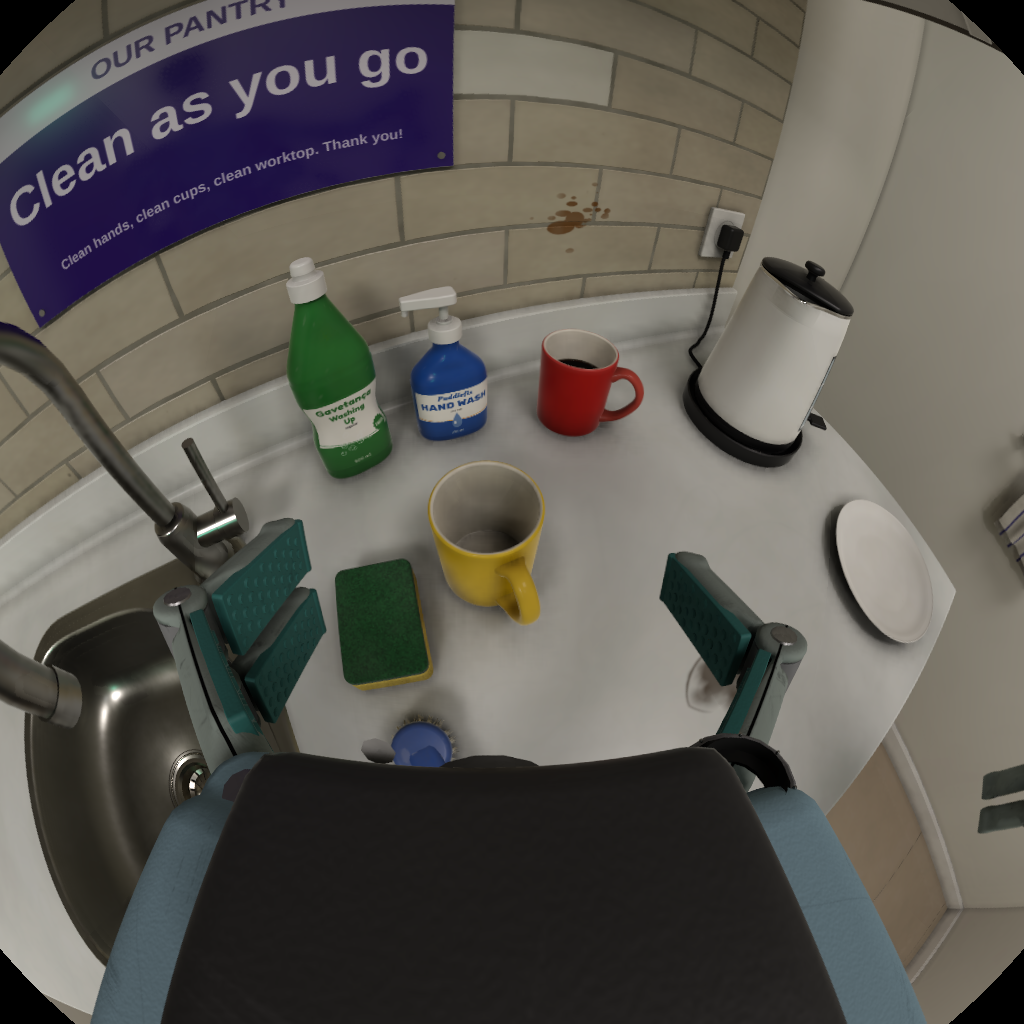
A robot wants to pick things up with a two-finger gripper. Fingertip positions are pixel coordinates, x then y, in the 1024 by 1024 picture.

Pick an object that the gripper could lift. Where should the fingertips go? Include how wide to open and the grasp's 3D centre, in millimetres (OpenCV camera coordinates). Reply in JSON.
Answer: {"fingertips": [[423, 542], [548, 550]], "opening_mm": 90, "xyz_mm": [-19, 24, 288]}

